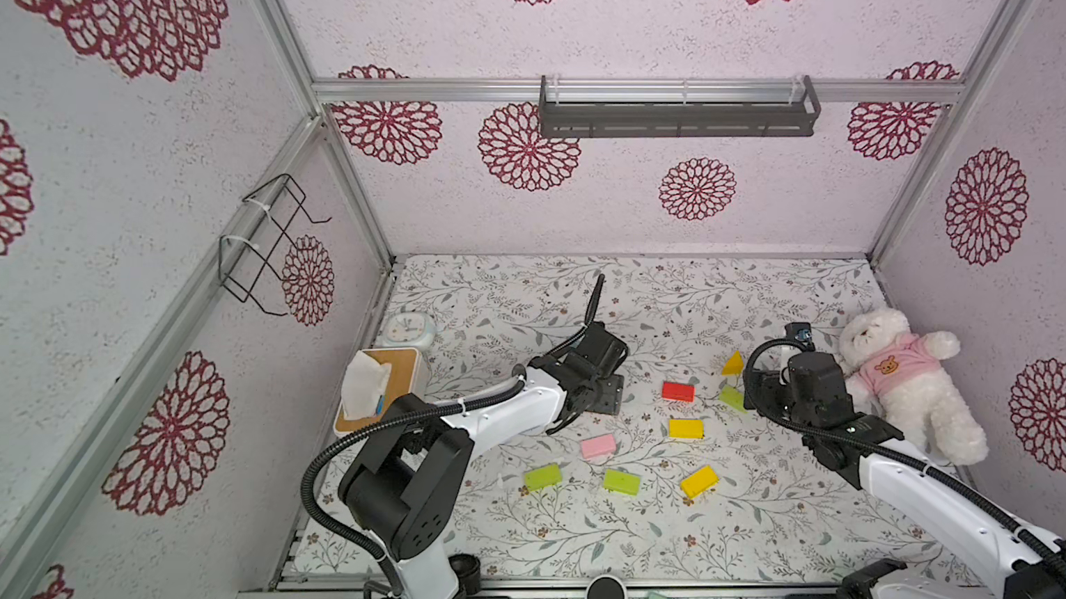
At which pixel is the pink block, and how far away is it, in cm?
(597, 445), 92.9 cm
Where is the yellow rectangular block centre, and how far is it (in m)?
(677, 428), 0.965 m
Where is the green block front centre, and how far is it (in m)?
(615, 481), 0.894 m
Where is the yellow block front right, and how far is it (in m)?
(702, 480), 0.893 m
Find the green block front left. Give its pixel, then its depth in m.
(551, 474), 0.904 m
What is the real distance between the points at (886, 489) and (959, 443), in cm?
36.2
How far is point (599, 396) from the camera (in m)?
0.803
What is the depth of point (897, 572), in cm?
66.2
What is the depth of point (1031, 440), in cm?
84.1
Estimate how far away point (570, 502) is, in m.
0.873
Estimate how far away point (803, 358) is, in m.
0.685
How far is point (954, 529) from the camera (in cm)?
49.3
